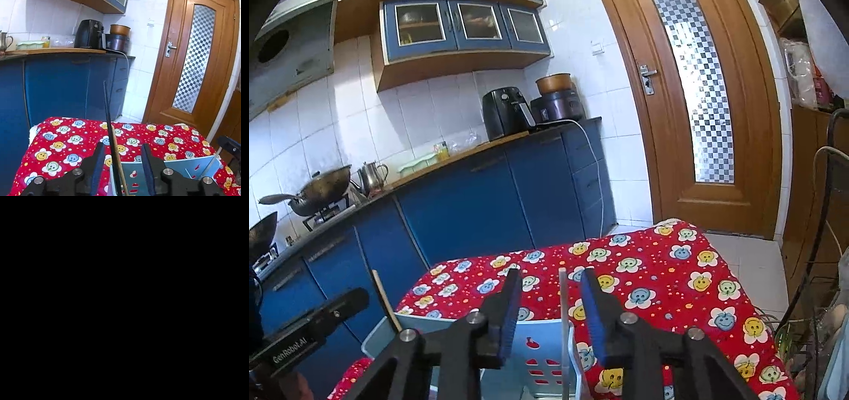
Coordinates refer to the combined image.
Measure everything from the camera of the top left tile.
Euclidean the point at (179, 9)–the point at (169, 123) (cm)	136
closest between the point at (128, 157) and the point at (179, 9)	point at (128, 157)
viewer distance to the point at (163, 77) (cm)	143
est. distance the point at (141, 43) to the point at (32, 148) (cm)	148
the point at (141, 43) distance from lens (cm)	144
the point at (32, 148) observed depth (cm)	26
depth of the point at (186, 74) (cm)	132
